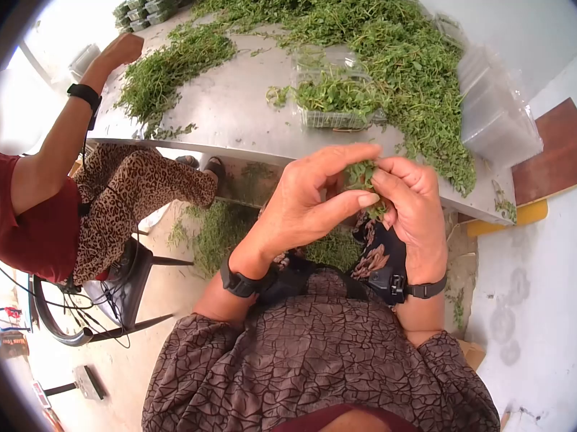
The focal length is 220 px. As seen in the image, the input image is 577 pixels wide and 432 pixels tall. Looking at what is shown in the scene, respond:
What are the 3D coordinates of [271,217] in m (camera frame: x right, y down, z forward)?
(-0.015, 0.002, 0.200)

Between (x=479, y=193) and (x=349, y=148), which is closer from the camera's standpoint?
(x=349, y=148)

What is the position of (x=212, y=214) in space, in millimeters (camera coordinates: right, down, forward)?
(-383, -8, 1066)

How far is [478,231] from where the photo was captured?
2.946 ft

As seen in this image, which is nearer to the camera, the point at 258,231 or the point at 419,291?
the point at 258,231

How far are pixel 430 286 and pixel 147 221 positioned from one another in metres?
1.304

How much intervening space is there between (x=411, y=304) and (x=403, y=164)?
0.634 feet

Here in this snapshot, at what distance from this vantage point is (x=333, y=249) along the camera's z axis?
0.992 meters

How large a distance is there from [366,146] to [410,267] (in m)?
0.169

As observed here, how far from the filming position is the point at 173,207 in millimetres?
1116

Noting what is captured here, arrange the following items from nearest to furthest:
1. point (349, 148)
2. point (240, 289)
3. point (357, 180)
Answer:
1. point (349, 148)
2. point (357, 180)
3. point (240, 289)

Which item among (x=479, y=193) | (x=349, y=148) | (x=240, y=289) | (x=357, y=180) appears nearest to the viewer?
(x=349, y=148)

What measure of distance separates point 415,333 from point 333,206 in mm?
242

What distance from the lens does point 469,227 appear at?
0.928m

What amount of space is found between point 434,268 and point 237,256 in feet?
0.749

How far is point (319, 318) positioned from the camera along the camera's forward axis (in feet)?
0.881

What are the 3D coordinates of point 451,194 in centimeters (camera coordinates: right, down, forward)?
(26.9, -3.7, 29.5)

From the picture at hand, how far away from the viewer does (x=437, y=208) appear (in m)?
0.186

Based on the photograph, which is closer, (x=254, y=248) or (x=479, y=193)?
(x=254, y=248)

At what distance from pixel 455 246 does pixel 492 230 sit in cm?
24.3

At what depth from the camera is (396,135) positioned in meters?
0.315

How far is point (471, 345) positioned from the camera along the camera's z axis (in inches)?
23.15

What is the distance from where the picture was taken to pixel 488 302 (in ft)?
2.205
